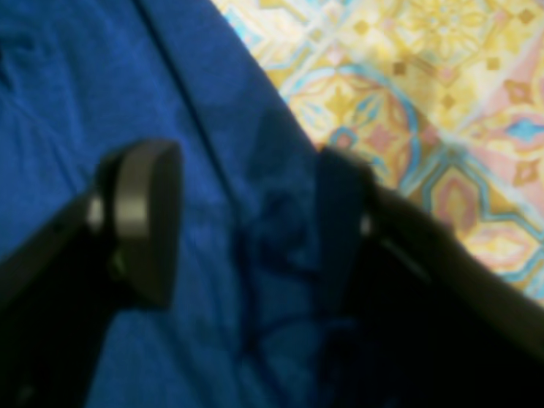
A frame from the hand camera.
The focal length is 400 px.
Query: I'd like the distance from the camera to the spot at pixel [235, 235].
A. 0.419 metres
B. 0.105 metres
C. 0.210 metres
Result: C. 0.210 metres
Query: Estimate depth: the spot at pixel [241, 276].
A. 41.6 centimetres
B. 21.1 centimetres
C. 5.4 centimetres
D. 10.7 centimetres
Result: B. 21.1 centimetres
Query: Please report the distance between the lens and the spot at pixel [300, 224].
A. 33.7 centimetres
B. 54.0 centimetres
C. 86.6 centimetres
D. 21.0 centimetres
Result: D. 21.0 centimetres
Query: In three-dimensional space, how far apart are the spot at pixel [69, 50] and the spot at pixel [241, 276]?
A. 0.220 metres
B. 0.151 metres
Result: B. 0.151 metres
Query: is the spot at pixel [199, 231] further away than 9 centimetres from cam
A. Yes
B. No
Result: A. Yes
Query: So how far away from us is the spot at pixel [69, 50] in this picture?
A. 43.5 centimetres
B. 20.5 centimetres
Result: B. 20.5 centimetres
